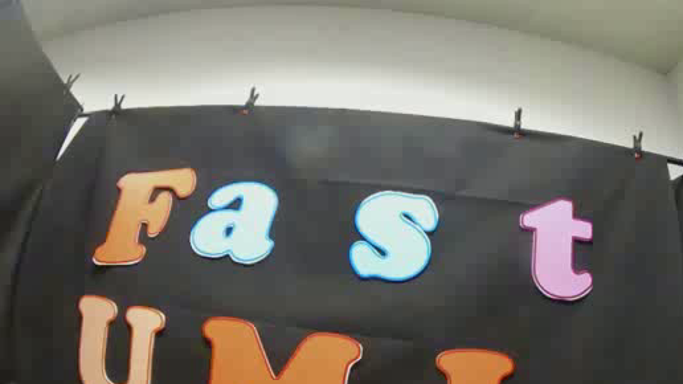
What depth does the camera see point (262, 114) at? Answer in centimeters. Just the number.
126

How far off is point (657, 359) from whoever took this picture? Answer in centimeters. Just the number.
70

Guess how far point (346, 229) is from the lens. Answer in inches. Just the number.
40

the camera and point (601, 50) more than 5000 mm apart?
No

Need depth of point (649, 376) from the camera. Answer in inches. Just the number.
27

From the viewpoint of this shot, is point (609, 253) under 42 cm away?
No

